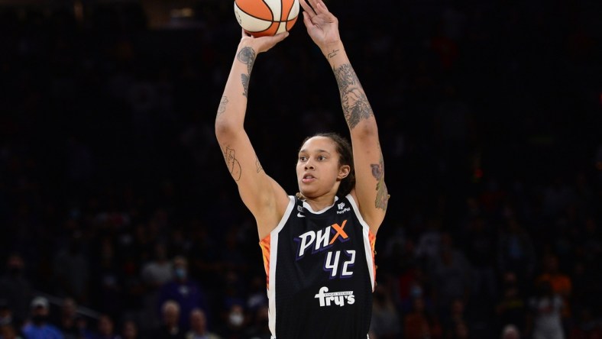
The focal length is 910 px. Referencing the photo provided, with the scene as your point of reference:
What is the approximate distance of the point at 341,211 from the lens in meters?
5.04

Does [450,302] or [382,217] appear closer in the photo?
[382,217]

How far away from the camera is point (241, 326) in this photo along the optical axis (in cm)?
1295

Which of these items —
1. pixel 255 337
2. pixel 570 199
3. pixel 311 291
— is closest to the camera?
pixel 311 291

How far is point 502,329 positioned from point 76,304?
6429 mm

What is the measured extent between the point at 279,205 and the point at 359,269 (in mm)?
553

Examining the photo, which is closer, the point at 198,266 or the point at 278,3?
the point at 278,3

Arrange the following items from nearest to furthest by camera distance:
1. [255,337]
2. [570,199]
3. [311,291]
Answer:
[311,291]
[255,337]
[570,199]

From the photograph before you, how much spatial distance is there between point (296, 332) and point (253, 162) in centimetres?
93

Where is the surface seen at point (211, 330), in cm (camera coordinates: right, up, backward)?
(-129, -234, -1324)

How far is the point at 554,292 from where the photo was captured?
1398 cm

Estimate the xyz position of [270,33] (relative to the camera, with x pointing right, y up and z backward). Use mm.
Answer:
(-182, 802, -5371)

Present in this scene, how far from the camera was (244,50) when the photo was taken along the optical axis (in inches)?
203

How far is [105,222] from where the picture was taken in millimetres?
14859

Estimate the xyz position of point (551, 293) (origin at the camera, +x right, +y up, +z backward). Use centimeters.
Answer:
(378, -187, -1377)

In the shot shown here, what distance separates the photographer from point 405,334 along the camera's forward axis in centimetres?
1314

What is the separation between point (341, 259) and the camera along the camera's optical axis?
4.84m

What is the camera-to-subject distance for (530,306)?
13766 millimetres

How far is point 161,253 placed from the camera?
1382cm

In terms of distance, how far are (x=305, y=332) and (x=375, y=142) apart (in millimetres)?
1092

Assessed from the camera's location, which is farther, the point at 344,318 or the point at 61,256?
the point at 61,256

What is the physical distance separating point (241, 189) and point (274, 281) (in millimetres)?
527

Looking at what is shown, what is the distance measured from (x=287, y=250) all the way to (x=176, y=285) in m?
8.68
